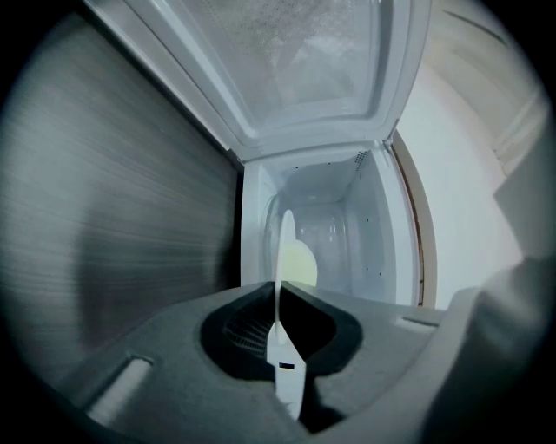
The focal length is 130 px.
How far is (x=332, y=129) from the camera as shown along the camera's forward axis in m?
0.149

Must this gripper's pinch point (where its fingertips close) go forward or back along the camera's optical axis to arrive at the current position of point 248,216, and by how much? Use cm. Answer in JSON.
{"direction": "forward", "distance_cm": 7.6}

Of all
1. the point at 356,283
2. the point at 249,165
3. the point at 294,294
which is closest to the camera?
the point at 294,294

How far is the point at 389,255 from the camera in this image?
0.143 m

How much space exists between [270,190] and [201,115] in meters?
0.159

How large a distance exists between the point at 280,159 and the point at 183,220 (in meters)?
0.164

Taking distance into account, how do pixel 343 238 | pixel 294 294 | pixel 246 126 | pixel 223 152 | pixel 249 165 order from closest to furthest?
pixel 294 294, pixel 246 126, pixel 223 152, pixel 249 165, pixel 343 238

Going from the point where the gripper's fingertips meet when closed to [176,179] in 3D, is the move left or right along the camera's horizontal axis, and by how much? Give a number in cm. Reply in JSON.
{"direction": "left", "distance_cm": 10.8}

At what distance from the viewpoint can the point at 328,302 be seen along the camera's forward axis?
0.226ft

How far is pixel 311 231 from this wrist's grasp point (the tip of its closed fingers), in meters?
0.342

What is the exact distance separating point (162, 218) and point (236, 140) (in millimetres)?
134

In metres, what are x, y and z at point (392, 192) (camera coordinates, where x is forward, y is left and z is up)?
(0.146, -0.157, 0.037)

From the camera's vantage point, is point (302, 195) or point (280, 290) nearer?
point (280, 290)

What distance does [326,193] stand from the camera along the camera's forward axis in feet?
1.217

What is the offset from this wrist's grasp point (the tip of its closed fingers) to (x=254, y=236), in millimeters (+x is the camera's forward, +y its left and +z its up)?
(66, 40, 31)

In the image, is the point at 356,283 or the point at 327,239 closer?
the point at 356,283

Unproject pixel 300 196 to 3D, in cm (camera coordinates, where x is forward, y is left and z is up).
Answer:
(38.9, -6.5, 7.0)

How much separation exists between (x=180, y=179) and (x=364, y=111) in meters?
0.222

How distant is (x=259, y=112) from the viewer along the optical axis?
4.97 inches

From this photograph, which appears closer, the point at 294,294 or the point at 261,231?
the point at 294,294

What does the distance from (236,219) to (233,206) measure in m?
0.021

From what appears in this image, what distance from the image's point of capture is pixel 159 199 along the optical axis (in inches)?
3.52

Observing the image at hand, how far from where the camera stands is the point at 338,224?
1.362 feet

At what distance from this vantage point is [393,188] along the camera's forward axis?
14.6 cm

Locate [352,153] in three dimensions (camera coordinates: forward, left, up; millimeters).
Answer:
(180, -117, 105)

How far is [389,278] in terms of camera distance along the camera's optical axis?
0.138m

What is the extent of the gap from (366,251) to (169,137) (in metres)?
0.383
